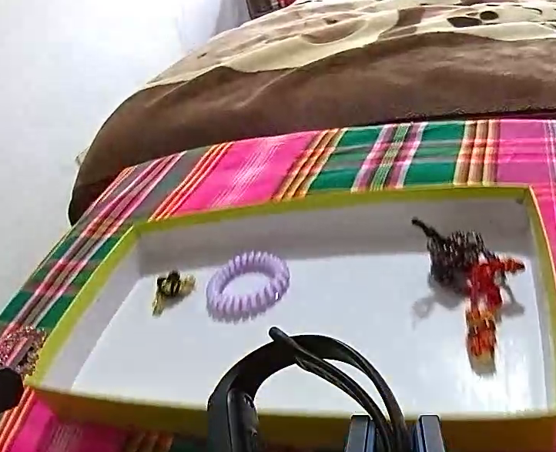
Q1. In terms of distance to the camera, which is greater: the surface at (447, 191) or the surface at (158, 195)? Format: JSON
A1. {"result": "surface at (158, 195)"}

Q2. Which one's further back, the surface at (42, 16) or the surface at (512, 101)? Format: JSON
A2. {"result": "surface at (42, 16)"}

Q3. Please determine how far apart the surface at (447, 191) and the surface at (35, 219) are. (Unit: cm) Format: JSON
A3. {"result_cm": 157.9}

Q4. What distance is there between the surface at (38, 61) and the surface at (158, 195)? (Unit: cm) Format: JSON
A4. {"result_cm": 141.9}

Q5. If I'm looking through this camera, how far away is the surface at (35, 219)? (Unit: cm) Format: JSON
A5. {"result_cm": 151.8}

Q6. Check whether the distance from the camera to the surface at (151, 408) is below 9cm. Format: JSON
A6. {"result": false}

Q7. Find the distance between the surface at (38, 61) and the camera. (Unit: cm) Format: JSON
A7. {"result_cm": 150.5}

